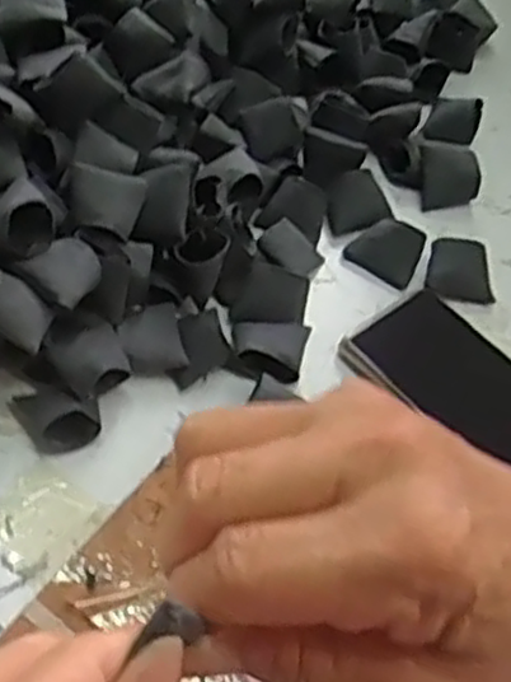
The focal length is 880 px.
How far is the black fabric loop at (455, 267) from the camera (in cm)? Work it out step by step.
Edges: (424, 283), (490, 283)
Real size ≈ 4.1 cm
Size in the image = 490 - 424 = 66 px
Distance from the camera = focal length · real size / size in the image = 880 · 4.1 / 66 = 54.7 cm
